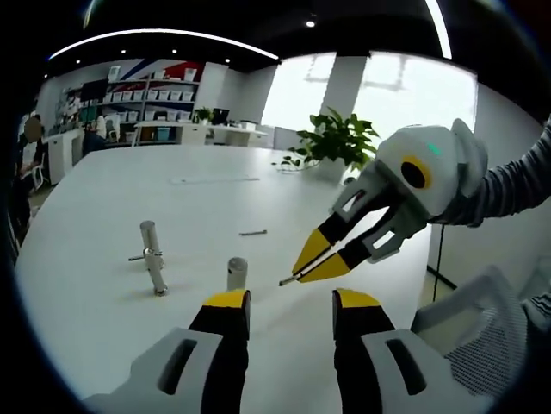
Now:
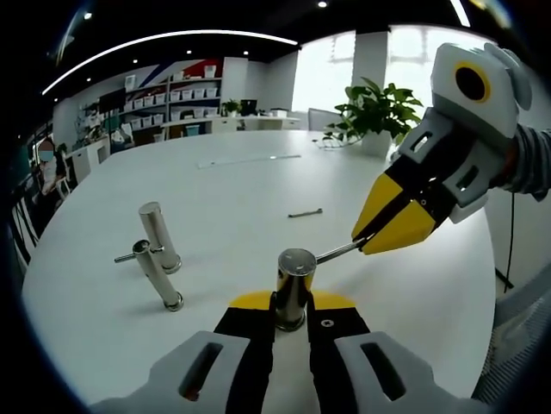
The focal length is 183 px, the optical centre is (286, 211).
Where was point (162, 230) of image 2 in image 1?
[155, 241]
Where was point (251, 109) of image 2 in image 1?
[222, 119]
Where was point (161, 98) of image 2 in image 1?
[139, 95]
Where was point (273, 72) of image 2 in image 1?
[249, 83]
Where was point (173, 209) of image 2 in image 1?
[153, 221]
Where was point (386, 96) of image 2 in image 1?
[347, 125]
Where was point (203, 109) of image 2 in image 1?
[176, 113]
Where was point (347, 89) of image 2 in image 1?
[311, 116]
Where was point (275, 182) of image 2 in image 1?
[233, 204]
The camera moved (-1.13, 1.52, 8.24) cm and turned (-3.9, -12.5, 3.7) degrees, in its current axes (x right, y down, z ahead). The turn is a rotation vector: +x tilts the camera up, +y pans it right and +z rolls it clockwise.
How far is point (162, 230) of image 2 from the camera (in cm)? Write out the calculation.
In image 1: (155, 241)
Lens distortion: too large to triangulate
Depth by eye ≈ 12.5 cm
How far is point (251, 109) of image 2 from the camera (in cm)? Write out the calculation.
In image 1: (222, 119)
Lens distortion: too large to triangulate
Depth by eye ≈ 328.4 cm
